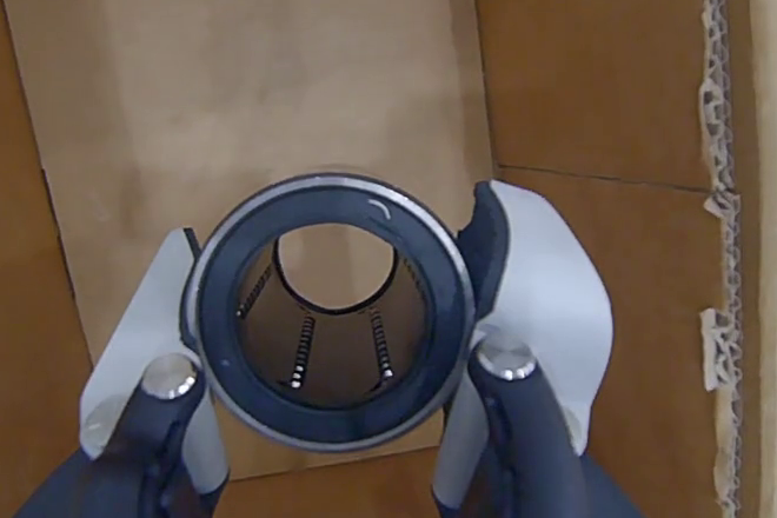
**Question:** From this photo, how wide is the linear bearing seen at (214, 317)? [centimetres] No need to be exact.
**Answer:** 5cm

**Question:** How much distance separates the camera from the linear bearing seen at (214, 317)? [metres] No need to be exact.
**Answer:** 0.10m

